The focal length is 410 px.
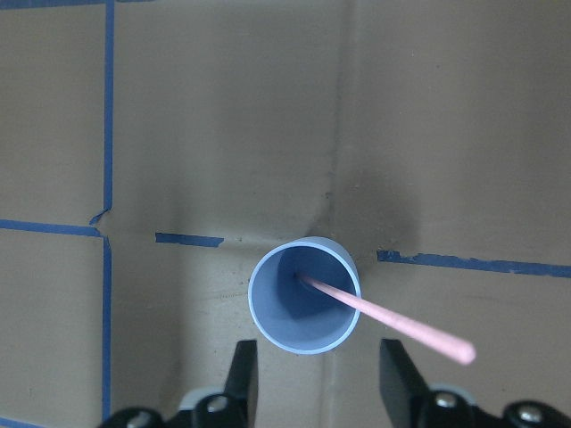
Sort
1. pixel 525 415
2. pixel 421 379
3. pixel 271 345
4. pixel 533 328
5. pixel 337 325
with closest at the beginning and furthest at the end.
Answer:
pixel 525 415 → pixel 421 379 → pixel 337 325 → pixel 533 328 → pixel 271 345

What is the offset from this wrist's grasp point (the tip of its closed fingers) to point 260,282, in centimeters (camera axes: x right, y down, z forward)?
(-3.3, -0.8, 14.5)

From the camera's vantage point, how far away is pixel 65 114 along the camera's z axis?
0.434 m

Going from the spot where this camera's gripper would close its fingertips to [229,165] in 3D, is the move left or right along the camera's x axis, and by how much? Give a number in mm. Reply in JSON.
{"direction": "left", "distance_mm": 70}

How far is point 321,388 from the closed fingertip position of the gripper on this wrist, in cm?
26.0

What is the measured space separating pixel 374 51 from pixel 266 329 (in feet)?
0.821

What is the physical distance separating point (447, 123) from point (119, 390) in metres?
0.428

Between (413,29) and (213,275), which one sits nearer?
(413,29)

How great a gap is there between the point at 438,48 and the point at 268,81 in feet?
0.495

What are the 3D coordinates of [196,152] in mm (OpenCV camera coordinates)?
(-92, -57, 404)

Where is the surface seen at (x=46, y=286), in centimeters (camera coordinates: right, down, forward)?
(-27.1, 8.4, 45.7)

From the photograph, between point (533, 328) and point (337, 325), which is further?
point (533, 328)

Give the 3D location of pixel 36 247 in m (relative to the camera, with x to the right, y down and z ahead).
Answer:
(-0.282, 0.040, 0.456)

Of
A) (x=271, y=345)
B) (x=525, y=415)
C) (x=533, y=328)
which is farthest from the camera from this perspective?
(x=271, y=345)

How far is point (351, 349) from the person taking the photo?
0.385 metres

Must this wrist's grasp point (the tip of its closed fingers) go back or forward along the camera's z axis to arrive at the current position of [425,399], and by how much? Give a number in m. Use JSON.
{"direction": "back", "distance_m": 0.046}

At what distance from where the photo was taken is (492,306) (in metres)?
0.354

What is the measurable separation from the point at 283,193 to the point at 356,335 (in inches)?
5.88

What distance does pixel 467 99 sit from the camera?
34.6 centimetres

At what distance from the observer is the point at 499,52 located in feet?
1.107

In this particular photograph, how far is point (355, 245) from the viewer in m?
0.376

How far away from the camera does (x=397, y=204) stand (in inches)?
14.37

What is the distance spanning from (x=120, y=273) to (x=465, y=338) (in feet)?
1.125

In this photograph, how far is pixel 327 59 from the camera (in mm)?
369

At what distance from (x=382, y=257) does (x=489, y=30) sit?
0.209 metres

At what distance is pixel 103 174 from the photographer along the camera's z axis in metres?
0.430

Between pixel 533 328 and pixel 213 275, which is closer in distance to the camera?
pixel 533 328
